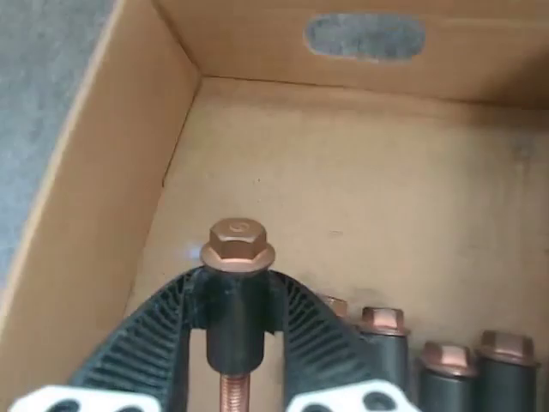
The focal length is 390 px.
Query: Check: the black sleeve seen at (x=231, y=317) nearer than 0.08 m to camera? (yes/no)
Result: No.
Query: what is distance between the black sleeve seen at (x=231, y=317) and the copper bolt seen at (x=238, y=247)
(Unit: metres)
Result: ~0.020 m.
Query: What's the z-distance of the spot at (x=165, y=374) from the camera (metres)?
Result: ~0.081 m.
Query: Tell me how far into the scene the copper bolt seen at (x=238, y=247) sits, measured from the camera. (Unit: metres)
Result: ~0.108 m.
Query: Give me the depth of the spot at (x=365, y=294). (Unit: metres)
Result: ~0.212 m.
Query: Depth estimate for the spot at (x=411, y=195), please. (Unit: metres)
Result: ~0.223 m.
Query: Camera distance of the spot at (x=157, y=273) (metres)?
Result: ~0.248 m.
Query: Is the spot at (x=486, y=159) more than 0.4 m from where the picture was taken? (yes/no)
Result: No.
